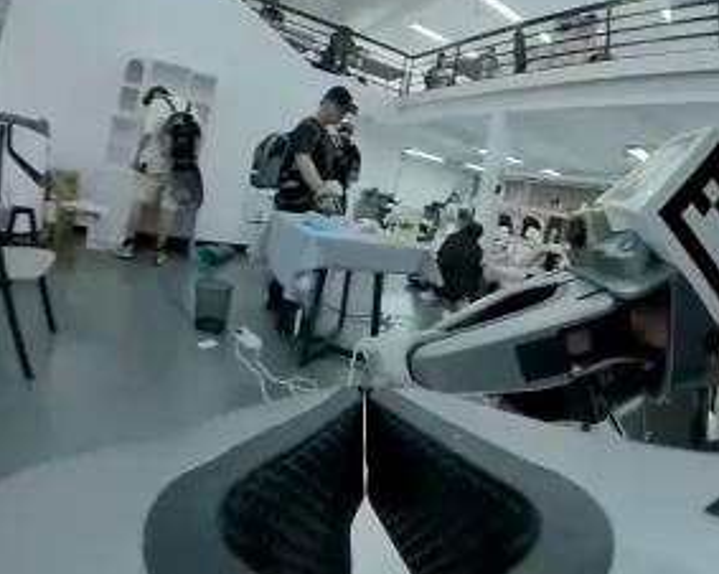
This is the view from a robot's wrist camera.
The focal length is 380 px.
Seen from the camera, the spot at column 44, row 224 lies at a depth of 9.3 ft.
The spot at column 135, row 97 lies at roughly 10.9 ft from the camera.
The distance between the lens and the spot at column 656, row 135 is 13.9 ft.
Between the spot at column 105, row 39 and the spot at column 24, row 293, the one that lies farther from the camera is the spot at column 105, row 39.
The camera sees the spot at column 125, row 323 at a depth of 7.2 ft.
